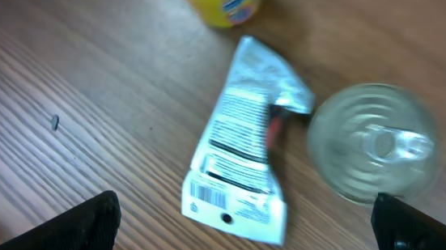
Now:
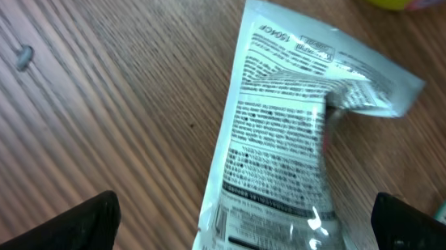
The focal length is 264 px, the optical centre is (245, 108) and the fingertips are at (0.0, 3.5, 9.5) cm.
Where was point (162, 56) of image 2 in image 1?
[124, 97]
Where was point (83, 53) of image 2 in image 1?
[84, 110]
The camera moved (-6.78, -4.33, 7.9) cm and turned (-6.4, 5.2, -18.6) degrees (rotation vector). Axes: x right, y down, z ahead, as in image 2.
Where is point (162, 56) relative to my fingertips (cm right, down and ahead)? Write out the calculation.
In image 1: (124, 97)
Lens distortion: small
With the camera's turn undone = (124, 97) rotated by (6.4, -5.2, 18.6) degrees = (107, 22)
Parallax in x = 107 - 162 = -55 px
Pixels from centre = 107 - 245 = -138 px
Depth = (focal length · move right - pixels from centre · move ahead) / parallax = (264 · (-6.78) - (-138) · 7.9) / (-55) = (-1789.92 - (-1090.2)) / (-55) = -699.72 / (-55) = 12.7 cm
Right of the camera = (x - centre x) · depth / focal length = (162 - 245) · 12.7 / 264 = -4.0 cm
Down from the camera = (y - centre y) · depth / focal length = (56 - 108) · 12.7 / 264 = -2.5 cm
Offset = (right, down, depth) - fingertips = (-4.0, -2.5, 12.7) - (0.0, 3.5, 9.5) = (-4.0, -6.0, 3.2) cm
Would closing now pinch that exact spot? no
